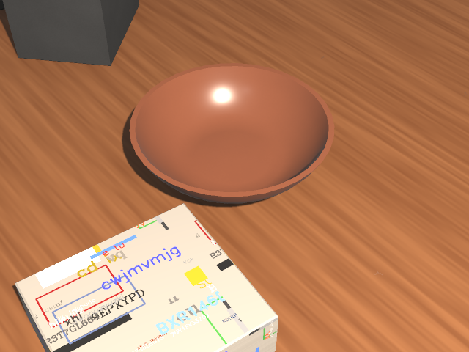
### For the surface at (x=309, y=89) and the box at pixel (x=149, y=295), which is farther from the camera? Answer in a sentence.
The more distant is the surface at (x=309, y=89).

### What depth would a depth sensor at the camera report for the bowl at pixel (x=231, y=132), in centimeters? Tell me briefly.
Estimated at 38.7 cm.

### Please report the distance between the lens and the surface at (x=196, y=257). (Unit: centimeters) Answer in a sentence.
The camera is 29.1 cm from the surface at (x=196, y=257).

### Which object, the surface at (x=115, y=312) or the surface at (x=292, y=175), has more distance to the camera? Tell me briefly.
Looks like the surface at (x=292, y=175).

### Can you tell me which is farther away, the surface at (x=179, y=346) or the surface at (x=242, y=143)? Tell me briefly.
The surface at (x=242, y=143), by depth.

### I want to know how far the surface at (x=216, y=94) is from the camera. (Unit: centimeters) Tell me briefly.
Around 39.5 cm.

